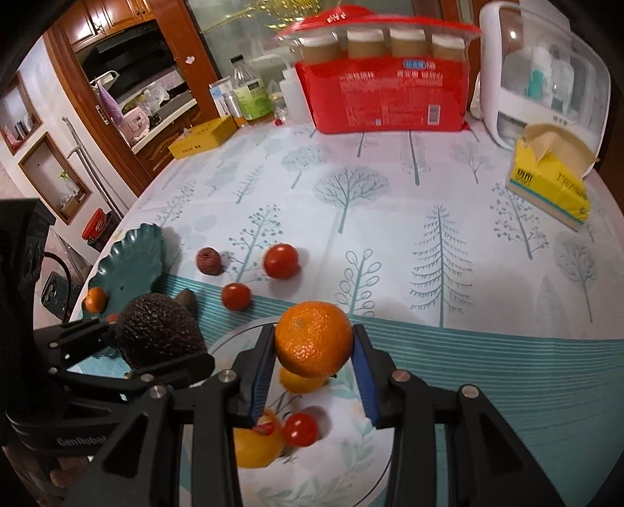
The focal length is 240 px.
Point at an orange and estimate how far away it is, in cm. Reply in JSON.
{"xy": [314, 339], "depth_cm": 9.6}
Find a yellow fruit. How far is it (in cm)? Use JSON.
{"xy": [257, 445], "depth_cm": 12.0}
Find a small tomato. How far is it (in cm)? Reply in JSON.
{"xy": [300, 429], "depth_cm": 13.8}
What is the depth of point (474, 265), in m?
0.192
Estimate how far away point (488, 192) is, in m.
0.233
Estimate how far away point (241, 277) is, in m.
0.250
